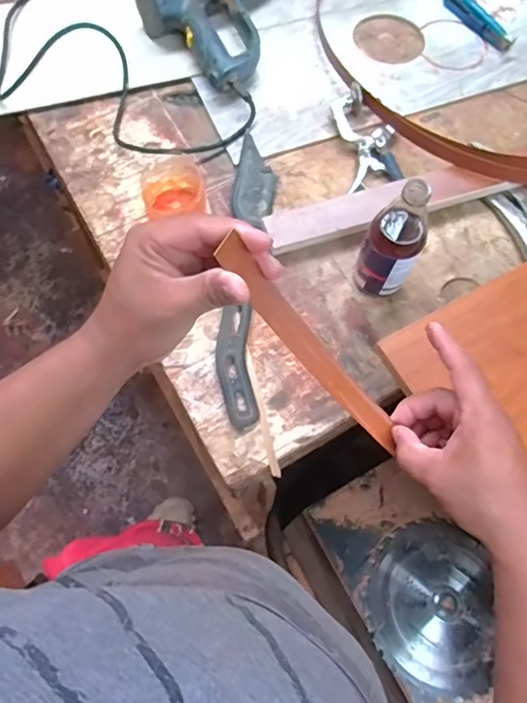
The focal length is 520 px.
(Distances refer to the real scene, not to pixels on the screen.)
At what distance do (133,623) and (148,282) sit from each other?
0.183 m

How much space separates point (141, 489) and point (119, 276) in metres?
1.155

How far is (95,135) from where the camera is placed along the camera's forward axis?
716 mm

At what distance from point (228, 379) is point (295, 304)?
13.0 cm

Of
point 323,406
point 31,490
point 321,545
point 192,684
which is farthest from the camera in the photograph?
point 321,545

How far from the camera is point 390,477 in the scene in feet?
2.799

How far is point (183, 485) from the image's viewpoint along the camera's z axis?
1.375 m

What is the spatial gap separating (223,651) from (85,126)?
69.4 cm

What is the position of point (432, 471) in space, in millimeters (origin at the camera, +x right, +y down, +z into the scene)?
(117, 83, 359)

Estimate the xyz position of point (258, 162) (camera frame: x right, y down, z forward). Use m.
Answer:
(-0.007, -0.252, 0.692)

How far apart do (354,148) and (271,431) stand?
0.412 m

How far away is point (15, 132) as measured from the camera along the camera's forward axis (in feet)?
5.561

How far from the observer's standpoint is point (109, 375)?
33.8cm

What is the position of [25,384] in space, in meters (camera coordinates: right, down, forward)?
(-0.156, 0.021, 0.339)

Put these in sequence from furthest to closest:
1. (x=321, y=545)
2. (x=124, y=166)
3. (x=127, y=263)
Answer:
1. (x=321, y=545)
2. (x=124, y=166)
3. (x=127, y=263)

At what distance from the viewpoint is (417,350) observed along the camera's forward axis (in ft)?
1.705

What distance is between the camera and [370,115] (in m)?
0.735

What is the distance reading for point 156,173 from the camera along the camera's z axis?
655 millimetres

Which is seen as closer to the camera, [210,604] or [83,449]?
[210,604]

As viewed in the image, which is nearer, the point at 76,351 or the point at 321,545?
the point at 76,351

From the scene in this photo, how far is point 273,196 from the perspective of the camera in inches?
26.84

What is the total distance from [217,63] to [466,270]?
0.430 metres
